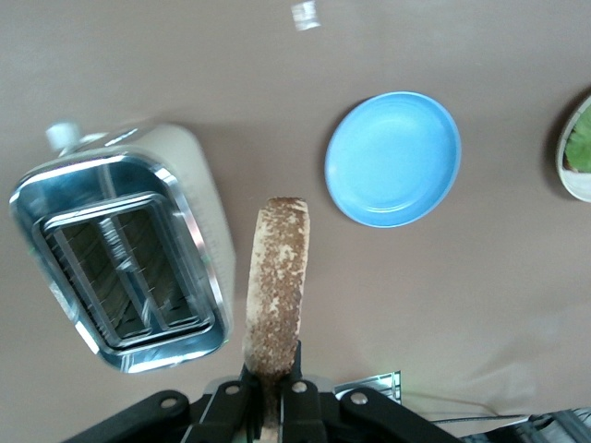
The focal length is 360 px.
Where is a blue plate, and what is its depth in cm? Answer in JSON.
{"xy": [392, 160], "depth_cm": 52.7}
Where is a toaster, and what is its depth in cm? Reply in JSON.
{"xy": [130, 268], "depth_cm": 34.9}
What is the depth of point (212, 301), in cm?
38.2
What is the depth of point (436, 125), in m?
0.51
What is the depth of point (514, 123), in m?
0.54
